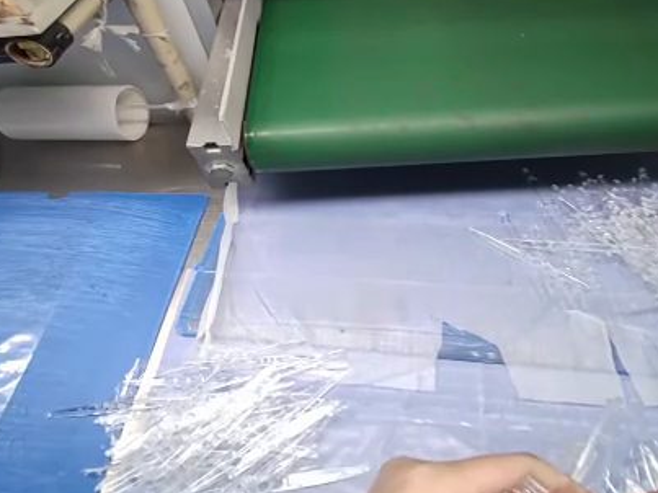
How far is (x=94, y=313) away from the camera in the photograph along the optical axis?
19.05 inches

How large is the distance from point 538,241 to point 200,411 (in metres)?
0.333

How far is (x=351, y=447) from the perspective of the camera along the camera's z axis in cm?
40.1

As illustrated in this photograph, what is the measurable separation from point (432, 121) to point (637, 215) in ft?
0.731

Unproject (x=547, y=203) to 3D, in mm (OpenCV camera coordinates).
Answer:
(210, -57, 504)

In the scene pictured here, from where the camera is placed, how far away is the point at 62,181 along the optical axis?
0.594 meters

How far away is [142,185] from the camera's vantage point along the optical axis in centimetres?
57.9

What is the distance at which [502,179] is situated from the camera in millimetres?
526

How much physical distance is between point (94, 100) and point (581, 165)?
55.1cm

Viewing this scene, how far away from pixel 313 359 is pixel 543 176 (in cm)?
32.6

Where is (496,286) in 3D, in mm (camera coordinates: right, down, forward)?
(142, 42, 458)

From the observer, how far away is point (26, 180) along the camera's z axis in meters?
0.607

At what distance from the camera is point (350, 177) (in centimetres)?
53.7

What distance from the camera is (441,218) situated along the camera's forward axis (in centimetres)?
50.7

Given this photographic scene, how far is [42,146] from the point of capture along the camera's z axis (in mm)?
622

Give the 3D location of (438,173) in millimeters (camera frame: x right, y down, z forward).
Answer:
(114, -102, 531)

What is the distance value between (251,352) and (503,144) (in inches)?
11.86
